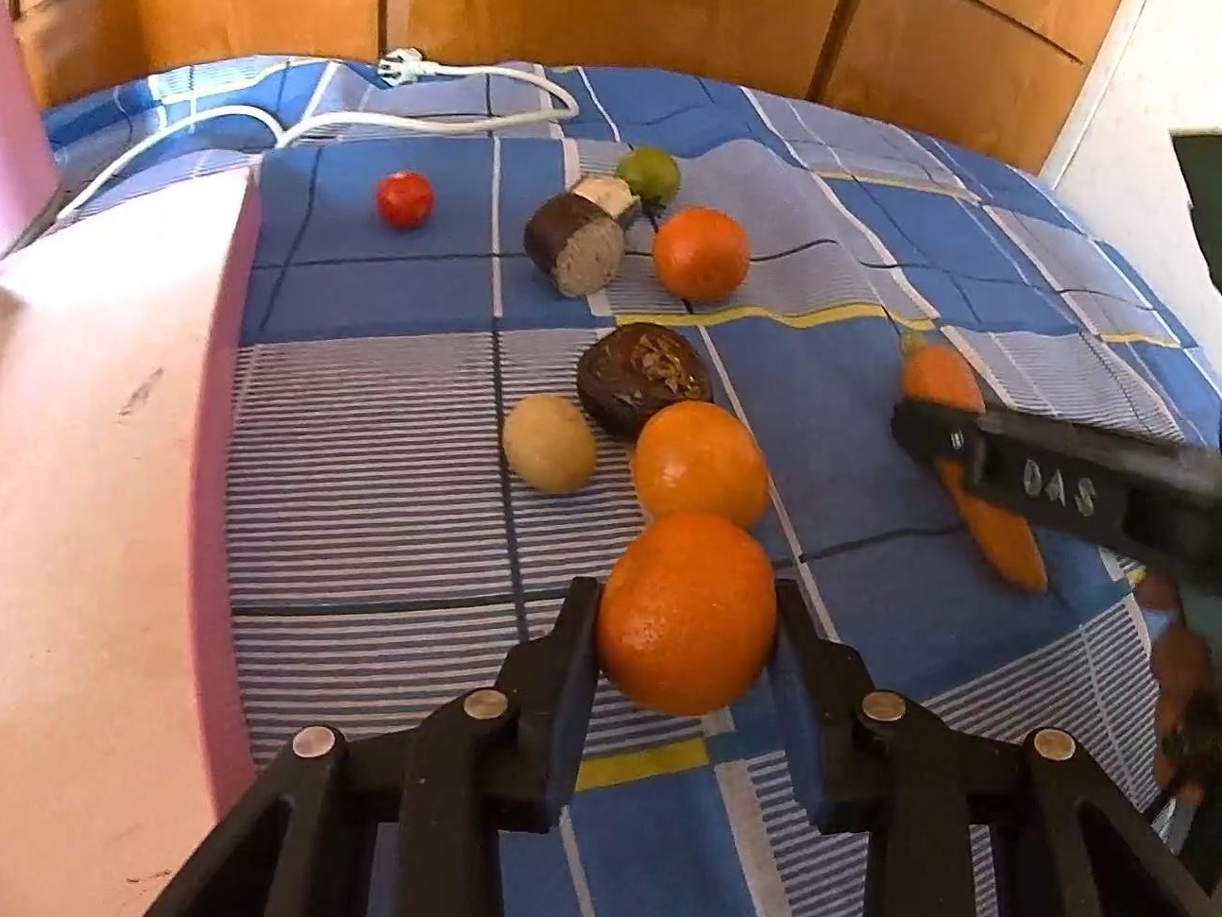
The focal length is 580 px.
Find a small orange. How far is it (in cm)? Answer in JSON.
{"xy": [687, 599], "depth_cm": 10.0}
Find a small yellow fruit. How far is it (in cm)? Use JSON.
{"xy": [546, 436], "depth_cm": 15.2}
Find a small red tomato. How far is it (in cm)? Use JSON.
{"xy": [404, 198], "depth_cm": 22.0}
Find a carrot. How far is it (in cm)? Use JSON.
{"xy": [934, 373], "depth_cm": 20.5}
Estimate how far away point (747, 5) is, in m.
0.39
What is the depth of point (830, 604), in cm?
15.5
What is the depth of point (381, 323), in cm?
19.2
